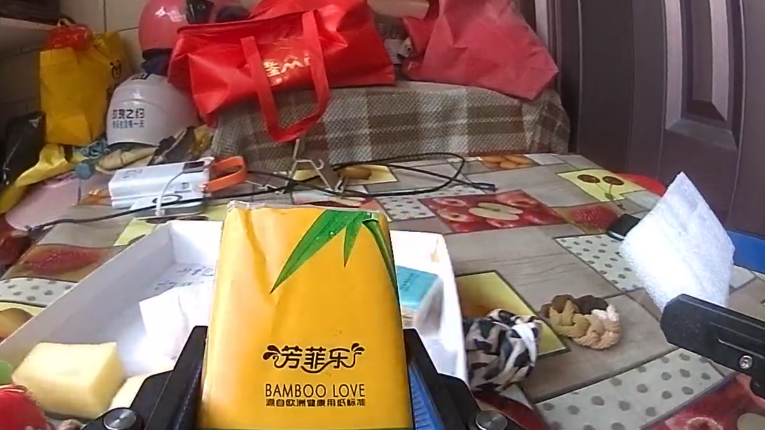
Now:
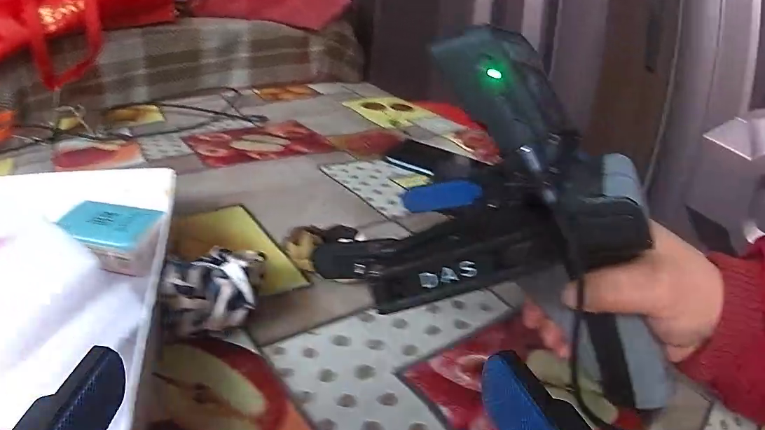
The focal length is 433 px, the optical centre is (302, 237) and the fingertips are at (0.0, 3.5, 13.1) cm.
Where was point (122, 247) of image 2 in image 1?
[408, 305]
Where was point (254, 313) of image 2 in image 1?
[530, 372]
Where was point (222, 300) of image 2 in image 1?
[512, 357]
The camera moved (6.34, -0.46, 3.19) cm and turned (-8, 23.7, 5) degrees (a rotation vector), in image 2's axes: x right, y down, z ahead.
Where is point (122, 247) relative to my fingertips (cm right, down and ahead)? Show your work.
Same point in image 1: (408, 305)
Lens distortion: too large to triangulate
Estimated depth ≈ 24.3 cm
Right of the camera ≈ -10.8 cm
Down from the camera ≈ 0.6 cm
From the fingertips = (right, down, depth) - fingertips = (-10.8, 0.6, 24.3) - (0.0, 3.5, 13.1) = (-10.8, -2.9, 11.2) cm
Would the fingertips close on that exact spot? no
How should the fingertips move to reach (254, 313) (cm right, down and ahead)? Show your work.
Same point in image 1: (530, 372)
Lens distortion: too large to triangulate
Estimated depth ≈ 24.7 cm
Right of the camera = (x - centre x) × depth / focal length = (254 - 302) × 24.7 / 433 = -2.7 cm
Down from the camera = (y - centre y) × depth / focal length = (313 - 237) × 24.7 / 433 = 4.3 cm
From the fingertips = (right, down, depth) - fingertips = (-2.7, 4.3, 24.7) - (0.0, 3.5, 13.1) = (-2.7, 0.8, 11.6) cm
Would the fingertips close on that exact spot? no
